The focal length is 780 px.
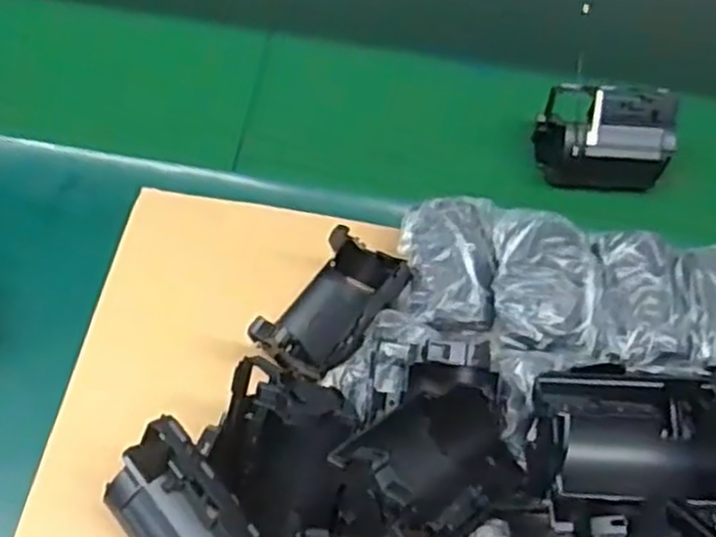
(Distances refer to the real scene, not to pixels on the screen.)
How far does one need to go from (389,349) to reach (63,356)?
0.533 ft

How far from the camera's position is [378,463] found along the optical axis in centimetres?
26.3

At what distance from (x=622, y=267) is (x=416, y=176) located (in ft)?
0.718

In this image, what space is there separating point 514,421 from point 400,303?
0.252 feet

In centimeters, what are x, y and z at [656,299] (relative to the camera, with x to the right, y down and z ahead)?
(13.5, 1.5, 36.5)

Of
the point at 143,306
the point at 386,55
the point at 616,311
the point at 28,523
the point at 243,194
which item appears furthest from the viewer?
the point at 386,55

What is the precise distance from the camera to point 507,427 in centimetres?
33.1

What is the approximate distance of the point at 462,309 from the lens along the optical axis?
1.186ft

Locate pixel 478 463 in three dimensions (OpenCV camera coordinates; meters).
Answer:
(0.049, 0.080, 0.316)

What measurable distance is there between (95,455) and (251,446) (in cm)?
8.7

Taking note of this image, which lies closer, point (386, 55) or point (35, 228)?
point (35, 228)

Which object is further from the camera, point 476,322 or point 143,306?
point 143,306

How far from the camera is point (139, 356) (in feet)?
1.284

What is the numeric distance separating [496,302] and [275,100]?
0.260 m

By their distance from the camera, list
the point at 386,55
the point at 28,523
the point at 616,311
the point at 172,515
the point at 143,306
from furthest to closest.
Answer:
the point at 386,55, the point at 143,306, the point at 616,311, the point at 28,523, the point at 172,515

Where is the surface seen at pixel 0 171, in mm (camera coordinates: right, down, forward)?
(-200, -54, 429)

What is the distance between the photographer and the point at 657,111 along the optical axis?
1.496 feet

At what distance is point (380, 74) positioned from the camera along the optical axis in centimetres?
54.7

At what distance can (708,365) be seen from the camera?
1.159 ft

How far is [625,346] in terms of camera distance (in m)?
0.354

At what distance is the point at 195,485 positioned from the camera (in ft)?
0.986

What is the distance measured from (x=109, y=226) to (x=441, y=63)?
25.4 centimetres

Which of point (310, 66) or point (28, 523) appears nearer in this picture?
point (28, 523)
